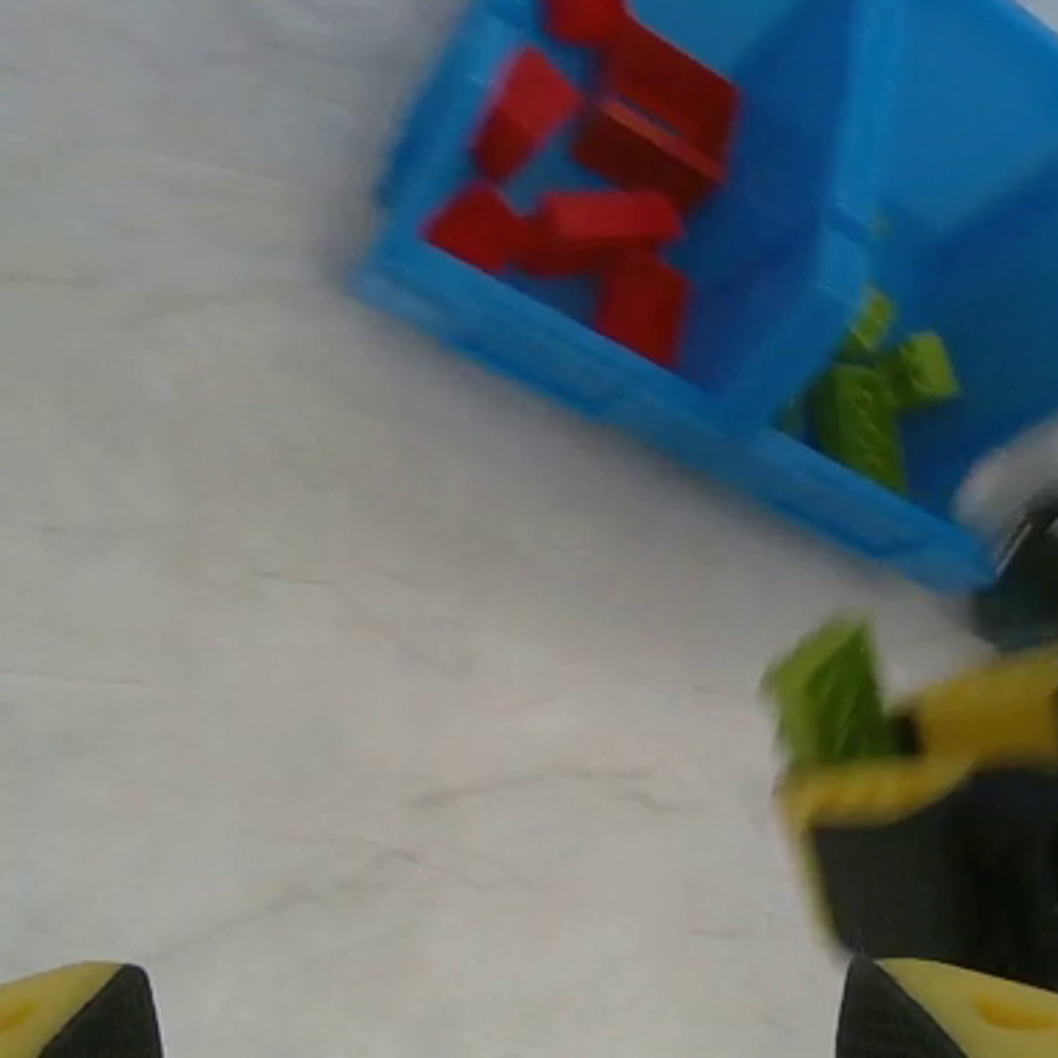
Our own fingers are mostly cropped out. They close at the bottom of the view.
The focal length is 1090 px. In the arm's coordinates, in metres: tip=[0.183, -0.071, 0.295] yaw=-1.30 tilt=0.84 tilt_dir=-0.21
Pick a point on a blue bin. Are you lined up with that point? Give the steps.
Blue bin: pixel (562, 367)
Spot straight below the gripper: (73, 938)
Gap right in the image ≈ 0.148 m
Gap up in the image ≈ 0.203 m
Image right, in the arm's axes = (cos(yaw), sin(yaw)) = (cos(-1.30), sin(-1.30)) = (0.267, -0.964)
Image up, in the arm's axes = (-sin(yaw), cos(yaw)) = (0.964, 0.267)
Move = gap right · image right + gap up · image up = 0.148 · (0.267, -0.964) + 0.203 · (0.964, 0.267) = (0.235, -0.088) m
Goal = tip + move = (0.183, -0.071) + (0.235, -0.088) = (0.418, -0.159) m
Length of the move = √(0.235² + (-0.088)²) = 0.251 m
Lined up (within 0.02 m)? 0.251 ≥ 0.02, so no
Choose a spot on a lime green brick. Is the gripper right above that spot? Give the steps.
Lime green brick: pixel (828, 692)
Spot straight below the gripper: (73, 938)
Gap right in the image ≈ 0.149 m
Gap up in the image ≈ 0.059 m
Image right, in the arm's axes = (cos(yaw), sin(yaw)) = (cos(-1.30), sin(-1.30)) = (0.267, -0.964)
Image up, in the arm's axes = (-sin(yaw), cos(yaw)) = (0.964, 0.267)
Move = gap right · image right + gap up · image up = 0.149 · (0.267, -0.964) + 0.059 · (0.964, 0.267) = (0.097, -0.128) m
Goal = tip + move = (0.183, -0.071) + (0.097, -0.128) = (0.280, -0.199) m
Length of the move = √(0.097² + (-0.128)²) = 0.161 m
Lined up (within 0.02 m)? 0.161 ≥ 0.02, so no
